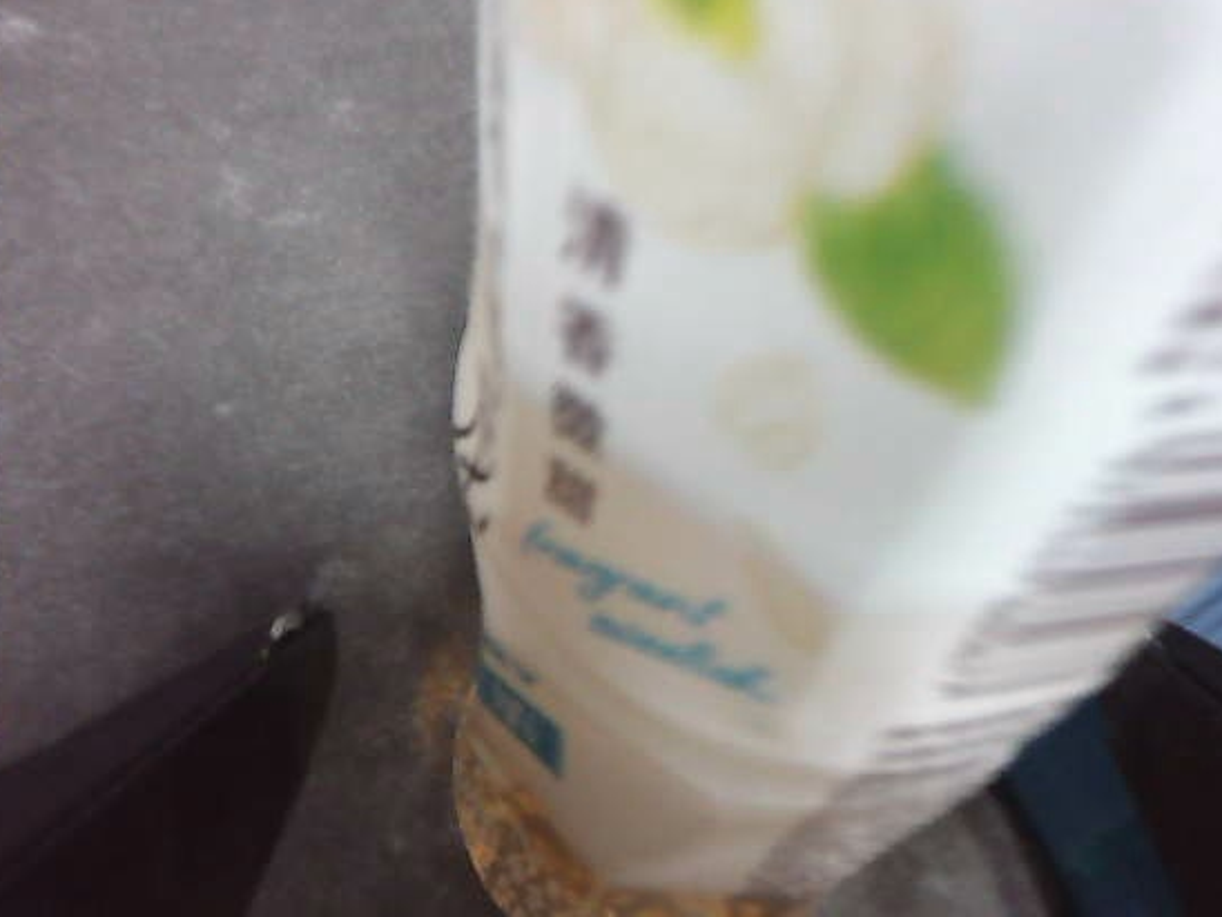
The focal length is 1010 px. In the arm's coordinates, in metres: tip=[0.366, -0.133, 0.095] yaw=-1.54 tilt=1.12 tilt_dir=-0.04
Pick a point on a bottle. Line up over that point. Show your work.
Bottle: at (877, 407)
Going straight down, the gripper lands at: (667, 819)
Offset right in the picture ≈ -0.006 m (as if seen from straight overhead; perspective puts the point's pixel right of the landing spot)
Offset up in the picture ≈ -0.034 m (as if seen from straight overhead; perspective puts the point's pixel above the landing spot)
Picture right, in the arm's axes = (cos(yaw), sin(yaw)) = (cos(-1.54), sin(-1.54)) = (0.031, -1.000)
Picture up, in the arm's axes = (-sin(yaw), cos(yaw)) = (1.000, 0.031)
Move = offset right × picture right + offset up × picture up = -0.006 × (0.031, -1.000) + (-0.034) × (1.000, 0.031) = (-0.034, 0.005) m
Target = tip + move = (0.366, -0.133) + (-0.034, 0.005) = (0.332, -0.128) m
Length of the move = √((-0.034)² + 0.005²) = 0.034 m
Lined up before the move (within 0.02 m)? 0.034 ≥ 0.02, so no
